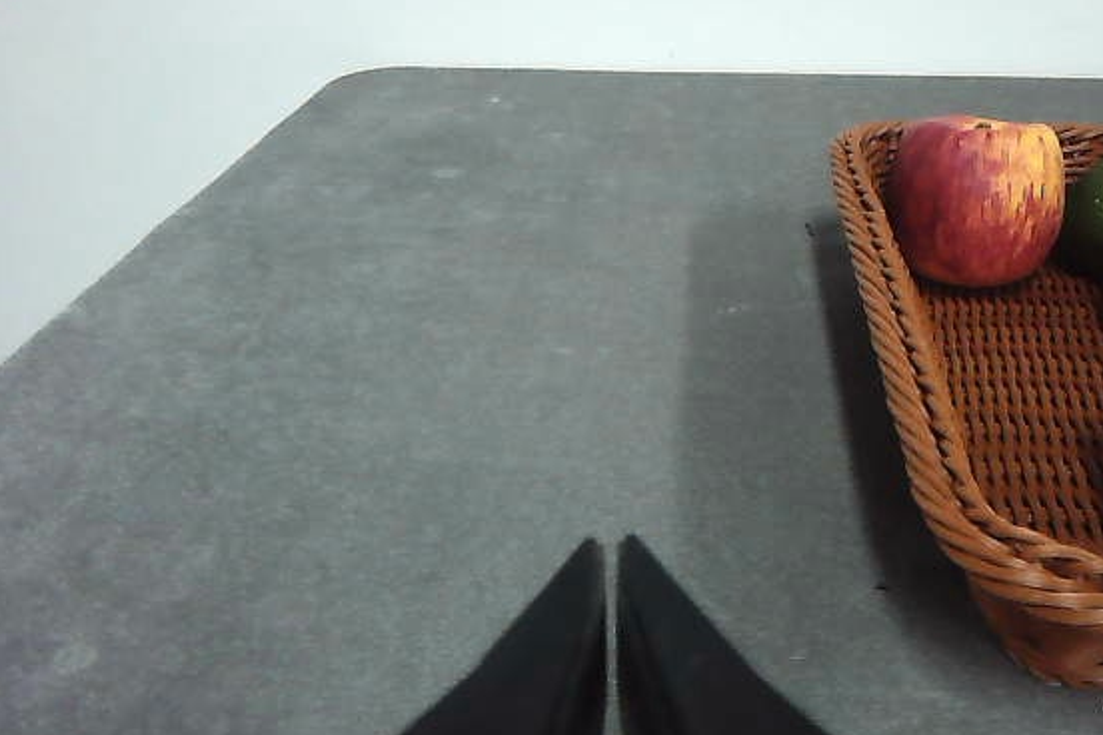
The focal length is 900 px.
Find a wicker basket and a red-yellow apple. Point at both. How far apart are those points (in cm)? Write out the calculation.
Wicker basket: pixel (1008, 380), depth ≈ 33.8 cm
Red-yellow apple: pixel (978, 184), depth ≈ 35.7 cm
Gap in the image plane ≈ 7.6 cm
Depth gap = 35.7 − 33.8 = 1.9 cm
Total distance = √(gap in the image plane² + depth gap²) = √(7.6² + 1.9²) = 7.8 cm
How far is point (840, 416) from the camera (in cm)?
33.5
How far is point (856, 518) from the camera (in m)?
0.291
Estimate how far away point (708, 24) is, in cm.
67.5
